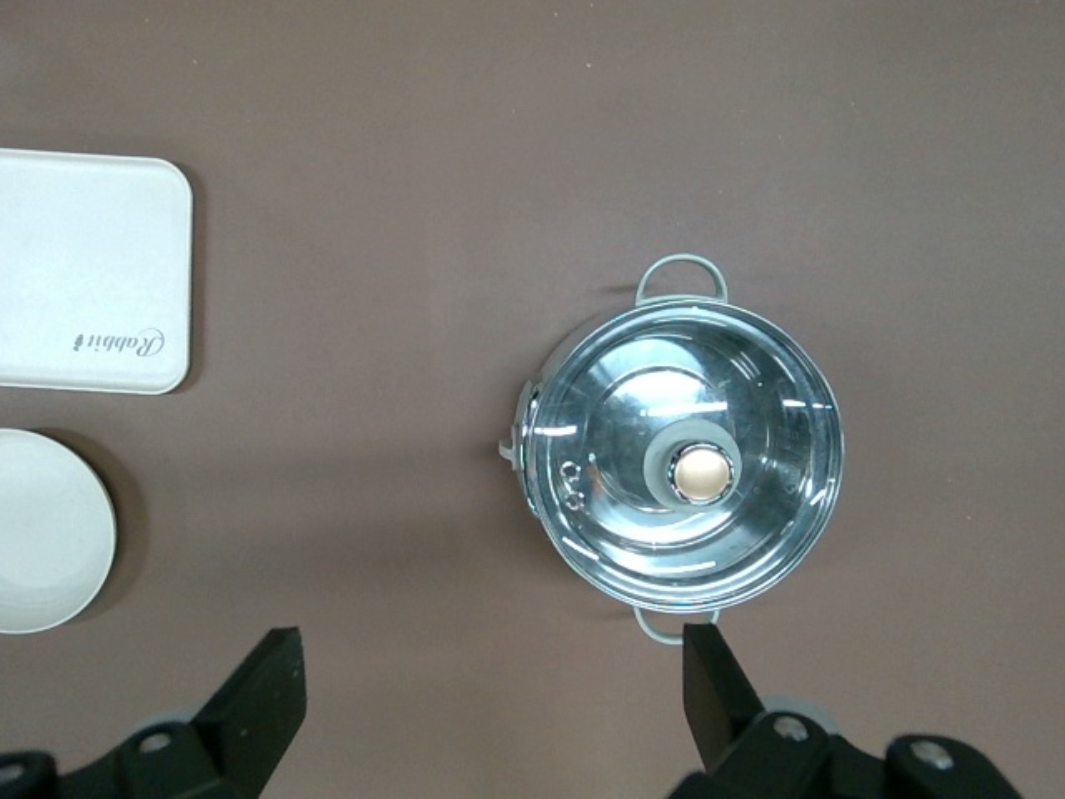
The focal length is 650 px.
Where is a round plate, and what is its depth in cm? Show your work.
Position in the image: (42, 528)
Edges: (59, 443), (59, 625)
Size in the image = 625 − 443 = 182 px
True size ≈ 17.7 cm
Distance = focal length × true size / size in the image = 650 × 17.7 / 182 = 63.2 cm
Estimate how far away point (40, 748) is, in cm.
64.9
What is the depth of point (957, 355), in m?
0.609
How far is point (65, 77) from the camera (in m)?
0.595
